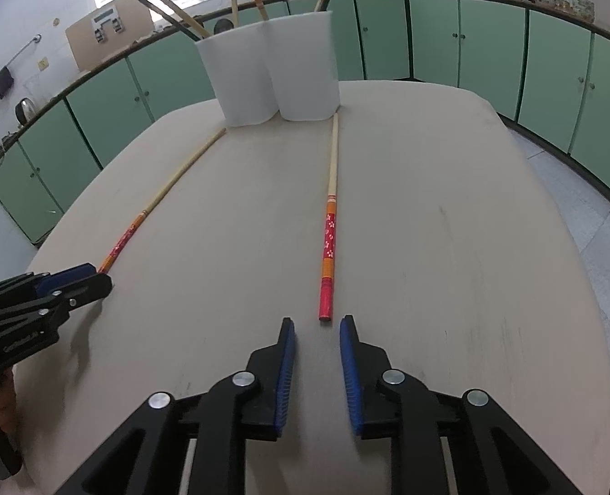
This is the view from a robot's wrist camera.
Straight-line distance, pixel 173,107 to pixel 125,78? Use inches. Roughly 14.3 inches
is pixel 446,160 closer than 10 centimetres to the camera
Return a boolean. False
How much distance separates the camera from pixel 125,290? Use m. Roughly 0.169 metres
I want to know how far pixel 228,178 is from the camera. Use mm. Roughly 233 millimetres
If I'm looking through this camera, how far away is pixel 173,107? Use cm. Roughly 133.4 centimetres
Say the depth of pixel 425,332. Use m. Roughly 0.113 metres
